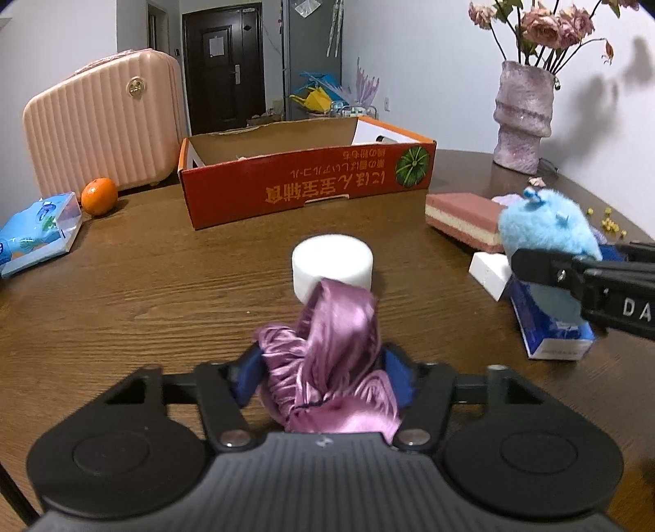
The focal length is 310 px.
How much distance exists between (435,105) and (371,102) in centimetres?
85.8

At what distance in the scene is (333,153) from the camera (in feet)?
1.071

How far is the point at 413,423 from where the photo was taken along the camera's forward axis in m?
0.066

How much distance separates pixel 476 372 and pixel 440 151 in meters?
0.566

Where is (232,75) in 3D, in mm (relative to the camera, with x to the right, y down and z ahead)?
(-1378, -2900, 3647)

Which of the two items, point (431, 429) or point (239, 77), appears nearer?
point (431, 429)

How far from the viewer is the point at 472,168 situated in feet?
1.712

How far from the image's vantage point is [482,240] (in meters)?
0.246

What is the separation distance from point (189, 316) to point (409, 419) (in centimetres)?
19.1

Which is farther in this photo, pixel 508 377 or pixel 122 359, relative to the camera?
pixel 122 359

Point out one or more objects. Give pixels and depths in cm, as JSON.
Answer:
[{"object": "white foam cylinder", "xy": [333, 266], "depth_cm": 20.7}, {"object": "counter", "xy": [163, 295], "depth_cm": 23.2}, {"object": "pink satin cloth", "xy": [331, 352], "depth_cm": 11.7}, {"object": "red cardboard box", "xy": [307, 184], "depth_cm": 33.9}]

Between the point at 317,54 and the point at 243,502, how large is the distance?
3.131 m

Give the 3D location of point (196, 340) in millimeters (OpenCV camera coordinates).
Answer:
(-90, 46, 195)

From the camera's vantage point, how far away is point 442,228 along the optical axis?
0.296 metres

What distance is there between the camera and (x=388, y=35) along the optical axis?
1.422 meters

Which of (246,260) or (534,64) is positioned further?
(534,64)

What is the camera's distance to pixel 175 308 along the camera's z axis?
0.720 feet

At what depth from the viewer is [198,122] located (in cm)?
395.4
